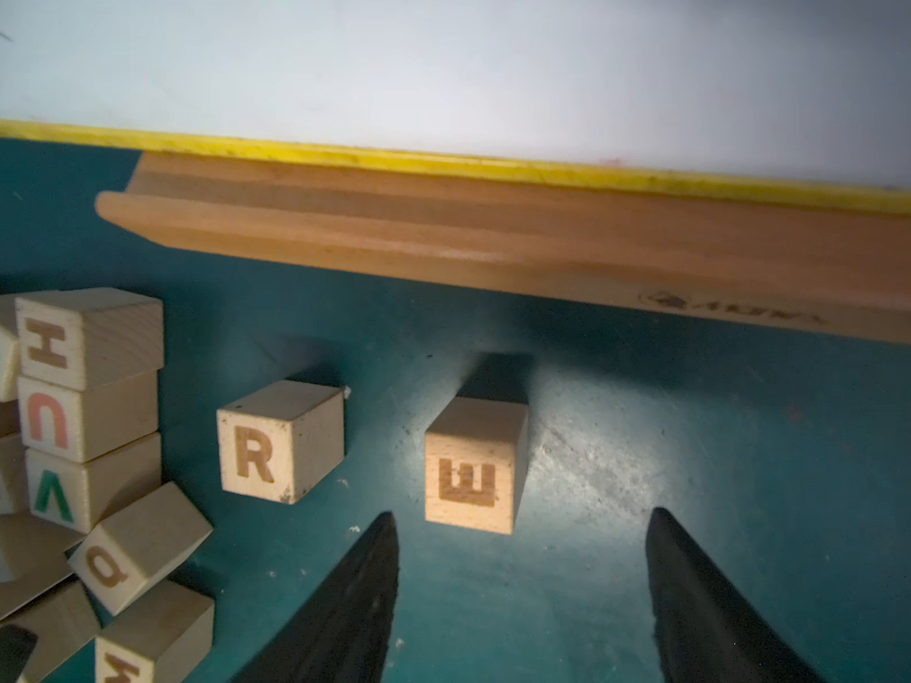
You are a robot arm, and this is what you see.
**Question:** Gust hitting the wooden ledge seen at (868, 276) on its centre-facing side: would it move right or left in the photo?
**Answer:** Right

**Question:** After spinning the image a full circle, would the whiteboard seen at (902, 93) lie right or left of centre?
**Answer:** Right

